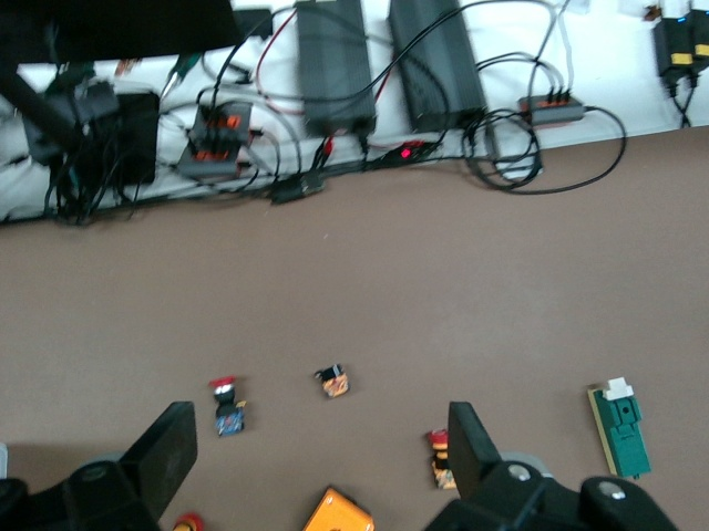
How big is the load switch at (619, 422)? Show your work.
Real span ≈ 13.5 cm
Edge pixels: (608, 382), (635, 478)
Span in the image = √((635 - 608)² + (478 - 382)²) = 100 px
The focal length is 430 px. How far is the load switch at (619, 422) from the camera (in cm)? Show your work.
Depth = focal length · real span / span in the image = 430 · 13.5 / 100 = 58.0 cm
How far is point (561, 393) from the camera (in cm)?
64.3
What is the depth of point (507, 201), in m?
0.713
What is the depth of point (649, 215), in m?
0.715
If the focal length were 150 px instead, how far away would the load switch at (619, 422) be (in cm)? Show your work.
Depth = focal length · real span / span in the image = 150 · 13.5 / 100 = 20.2 cm
